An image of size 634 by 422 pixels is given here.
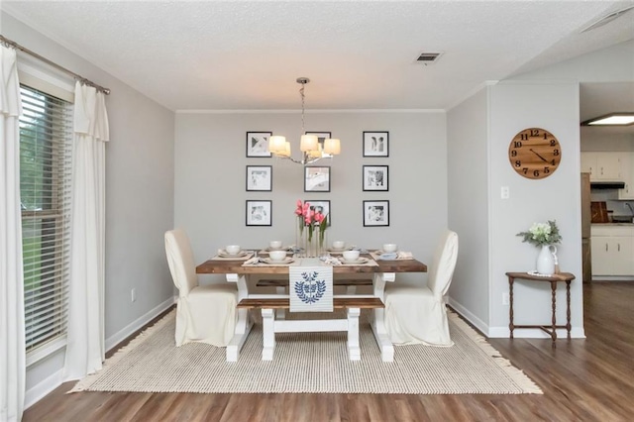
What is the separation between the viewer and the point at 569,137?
330cm

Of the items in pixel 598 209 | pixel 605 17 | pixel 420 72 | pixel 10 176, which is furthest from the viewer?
pixel 598 209

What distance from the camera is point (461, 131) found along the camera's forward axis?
4.02 m

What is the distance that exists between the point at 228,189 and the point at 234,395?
2.75 metres

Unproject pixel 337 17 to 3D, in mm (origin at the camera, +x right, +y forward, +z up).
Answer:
(127, 2188, 1208)

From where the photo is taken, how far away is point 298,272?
2.74 metres

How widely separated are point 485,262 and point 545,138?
1.29 m

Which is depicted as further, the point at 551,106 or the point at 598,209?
the point at 598,209

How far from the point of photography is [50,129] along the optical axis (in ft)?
8.05

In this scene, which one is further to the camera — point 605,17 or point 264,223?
point 264,223

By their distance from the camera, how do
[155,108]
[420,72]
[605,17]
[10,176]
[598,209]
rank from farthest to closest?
[598,209], [155,108], [420,72], [605,17], [10,176]

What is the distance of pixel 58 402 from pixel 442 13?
11.1 ft

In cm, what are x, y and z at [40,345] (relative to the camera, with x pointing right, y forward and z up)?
(-183, 232, -89)

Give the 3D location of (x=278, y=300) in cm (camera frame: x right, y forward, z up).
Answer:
(-31, 290, -74)

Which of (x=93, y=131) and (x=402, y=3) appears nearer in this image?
(x=402, y=3)

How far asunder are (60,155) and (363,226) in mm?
3198

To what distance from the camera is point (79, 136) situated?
100 inches

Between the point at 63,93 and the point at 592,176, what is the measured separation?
7176 mm

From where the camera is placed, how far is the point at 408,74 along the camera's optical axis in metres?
3.22

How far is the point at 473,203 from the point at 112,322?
144 inches

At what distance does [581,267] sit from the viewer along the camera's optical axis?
3.30m

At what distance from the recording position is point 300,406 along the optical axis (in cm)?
212

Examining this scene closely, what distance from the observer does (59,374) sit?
2447mm
